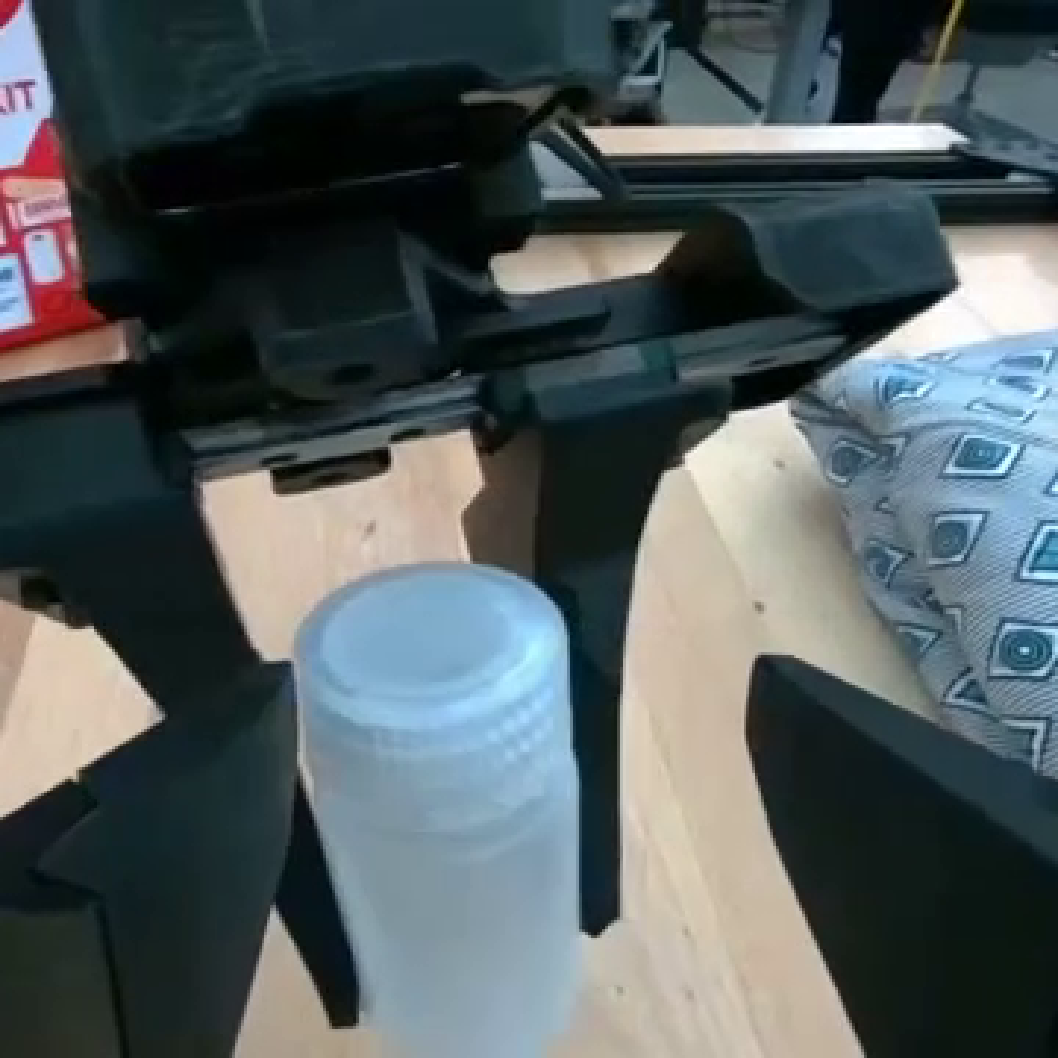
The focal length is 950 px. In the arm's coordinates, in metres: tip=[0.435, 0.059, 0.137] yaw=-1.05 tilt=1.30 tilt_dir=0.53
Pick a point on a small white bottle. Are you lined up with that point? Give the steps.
Small white bottle: pixel (430, 771)
Spot straight below the gripper: (518, 697)
Offset right in the image ≈ -0.010 m
Offset up in the image ≈ -0.009 m
Image right, in the arm's axes = (cos(yaw), sin(yaw)) = (cos(-1.05), sin(-1.05)) = (0.498, -0.867)
Image up, in the arm's axes = (-sin(yaw), cos(yaw)) = (0.867, 0.498)
Move = offset right × image right + offset up × image up = -0.010 × (0.498, -0.867) + (-0.009) × (0.867, 0.498) = (-0.013, 0.004) m
Target = tip + move = (0.435, 0.059) + (-0.013, 0.004) = (0.422, 0.063) m
Distance to move = √((-0.013)² + 0.004²) = 0.014 m
Lined up (within 0.02 m)? 0.014 < 0.02, so yes
